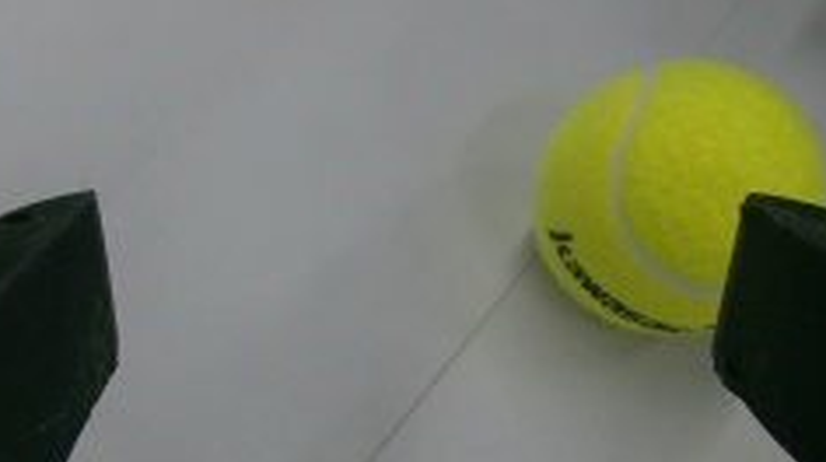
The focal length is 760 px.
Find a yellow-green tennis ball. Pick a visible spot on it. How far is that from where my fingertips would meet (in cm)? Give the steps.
Where the fingertips would meet: pixel (400, 268), depth ~ 10.8 cm
Yellow-green tennis ball: pixel (684, 138), depth ~ 16.1 cm
Forward = object depth - fingertip depth = 16.1 - 10.8 = 5.3 cm
Right of the fingertips ~ 6.3 cm
Down from the fingertips ~ -3.0 cm
Total distance = sqrt(forward**2 + right**2 + down**2) = sqrt(5.3**2 + 6.3**2 + (-3.0)**2) = 8.8 cm
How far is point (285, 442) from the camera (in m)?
0.18
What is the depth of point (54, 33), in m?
0.24
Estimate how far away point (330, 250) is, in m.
0.21
